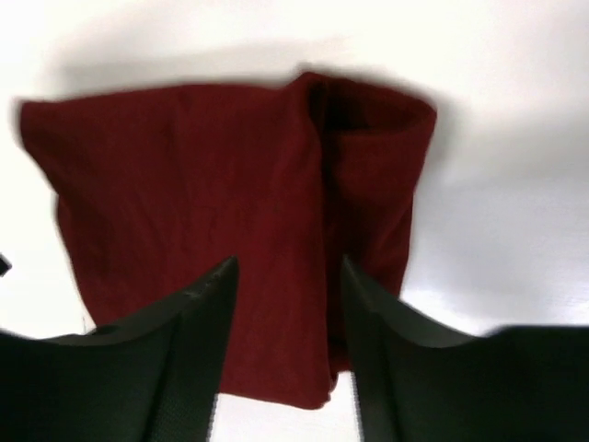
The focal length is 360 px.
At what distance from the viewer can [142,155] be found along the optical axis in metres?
0.237

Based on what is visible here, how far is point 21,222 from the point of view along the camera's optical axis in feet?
1.212

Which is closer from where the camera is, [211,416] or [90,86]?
[211,416]

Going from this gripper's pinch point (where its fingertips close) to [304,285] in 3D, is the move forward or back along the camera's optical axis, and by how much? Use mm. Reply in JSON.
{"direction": "forward", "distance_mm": 59}

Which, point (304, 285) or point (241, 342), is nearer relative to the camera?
point (304, 285)

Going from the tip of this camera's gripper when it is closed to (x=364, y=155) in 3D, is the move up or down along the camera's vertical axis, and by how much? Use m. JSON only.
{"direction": "up", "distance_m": 0.051}

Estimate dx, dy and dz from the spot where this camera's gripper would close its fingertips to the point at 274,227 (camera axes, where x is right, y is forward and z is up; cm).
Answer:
(-1.0, 6.1, 1.4)

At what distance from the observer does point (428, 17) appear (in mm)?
178

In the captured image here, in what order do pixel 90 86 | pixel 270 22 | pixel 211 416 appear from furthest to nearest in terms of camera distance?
pixel 90 86 > pixel 270 22 > pixel 211 416

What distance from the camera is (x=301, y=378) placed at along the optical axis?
22.5cm

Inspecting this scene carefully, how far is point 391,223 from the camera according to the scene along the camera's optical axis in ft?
0.632

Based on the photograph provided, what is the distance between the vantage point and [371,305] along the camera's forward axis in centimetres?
9.3

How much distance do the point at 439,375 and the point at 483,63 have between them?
17.3cm

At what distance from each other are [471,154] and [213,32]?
0.563 feet

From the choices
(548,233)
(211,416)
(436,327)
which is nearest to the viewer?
(436,327)

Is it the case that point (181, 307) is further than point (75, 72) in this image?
No

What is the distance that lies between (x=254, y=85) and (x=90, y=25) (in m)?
0.149

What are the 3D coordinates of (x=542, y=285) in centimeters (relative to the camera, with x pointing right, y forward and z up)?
(12.5, 18.6, -3.5)

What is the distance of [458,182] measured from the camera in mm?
191

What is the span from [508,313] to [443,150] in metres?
0.096

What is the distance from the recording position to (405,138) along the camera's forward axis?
0.172 m

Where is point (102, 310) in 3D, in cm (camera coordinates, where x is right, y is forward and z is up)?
(-15.9, 28.4, -7.3)

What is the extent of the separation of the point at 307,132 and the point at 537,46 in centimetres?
11.2

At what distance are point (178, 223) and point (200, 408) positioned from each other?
6.59 inches

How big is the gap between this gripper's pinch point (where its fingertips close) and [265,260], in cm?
7.3

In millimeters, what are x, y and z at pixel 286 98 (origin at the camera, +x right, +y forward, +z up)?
(-8, 189, 63)

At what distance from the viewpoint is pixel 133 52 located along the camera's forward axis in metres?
0.257
